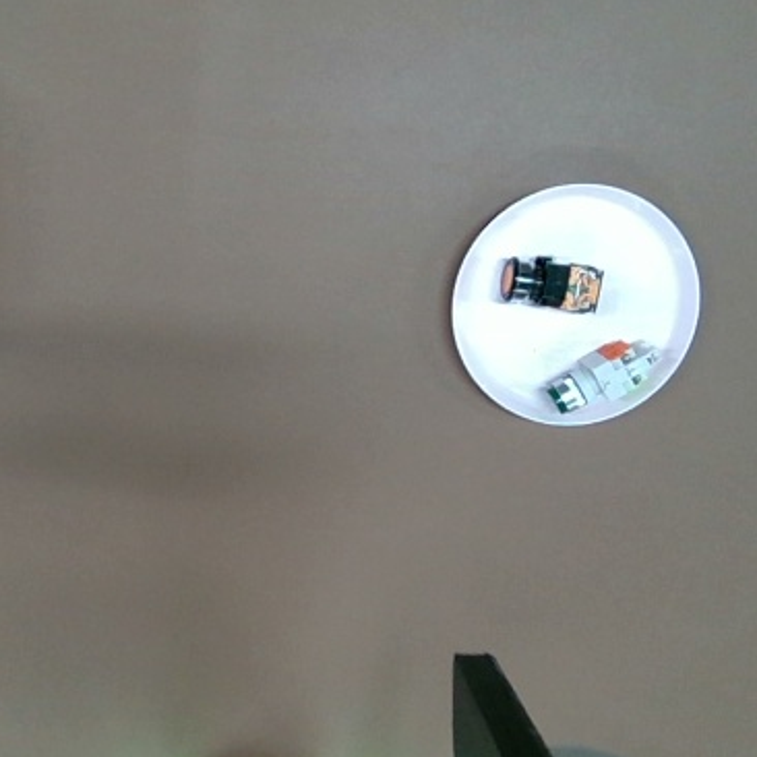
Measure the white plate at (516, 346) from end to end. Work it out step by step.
Physical size ≈ 18.4 cm
Edge pixels: (453, 305), (698, 305)
Size in the image = 698 − 453 = 245 px
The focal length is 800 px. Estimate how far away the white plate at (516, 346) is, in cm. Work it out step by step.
Depth = focal length × physical size / size in the image = 800 × 18.4 / 245 = 60.1 cm
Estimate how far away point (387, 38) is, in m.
0.59
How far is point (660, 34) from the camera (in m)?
0.58
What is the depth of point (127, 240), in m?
0.64
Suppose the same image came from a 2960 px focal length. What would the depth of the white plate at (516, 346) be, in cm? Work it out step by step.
Depth = focal length × physical size / size in the image = 2960 × 18.4 / 245 = 222.3 cm
